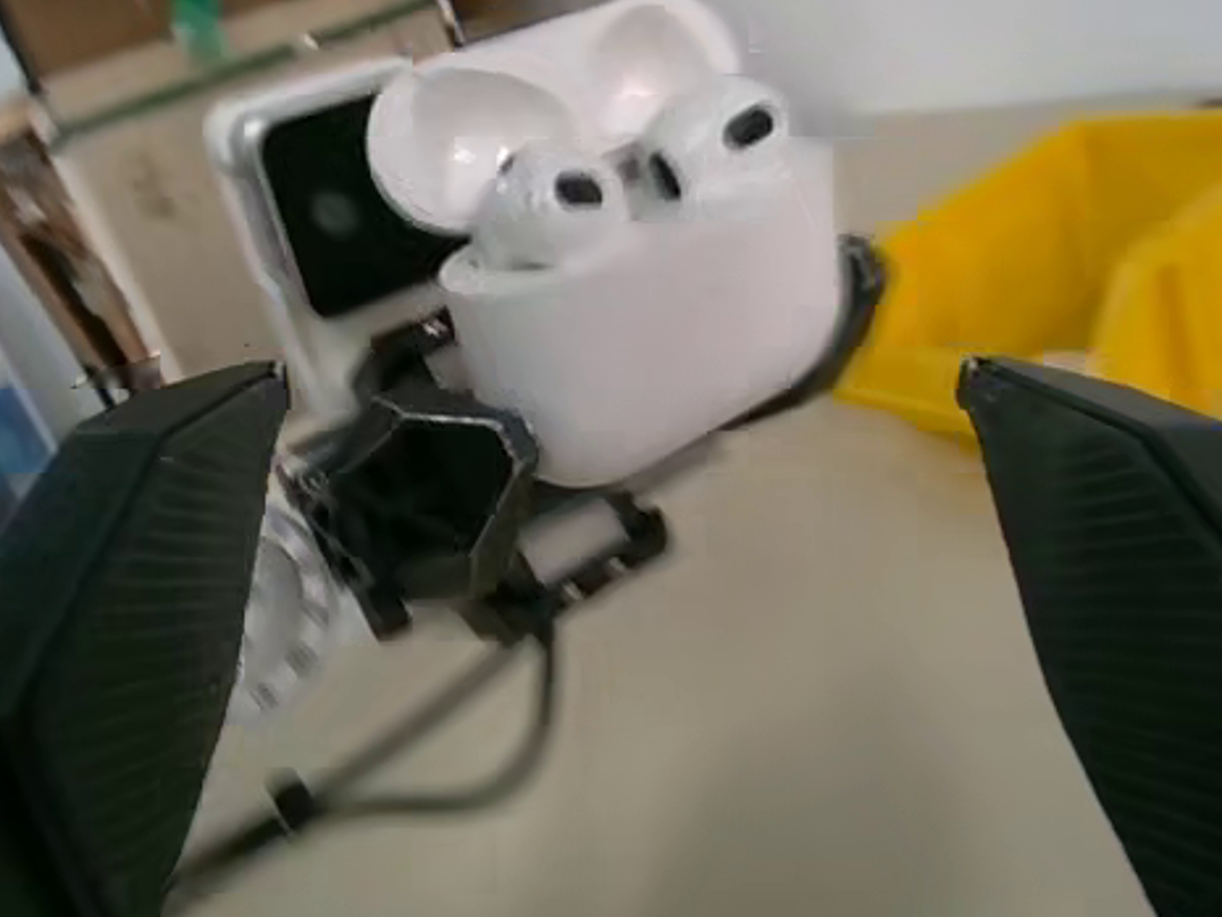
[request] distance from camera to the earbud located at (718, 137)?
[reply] ~14.3 centimetres
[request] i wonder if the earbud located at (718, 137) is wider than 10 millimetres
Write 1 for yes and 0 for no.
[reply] 1
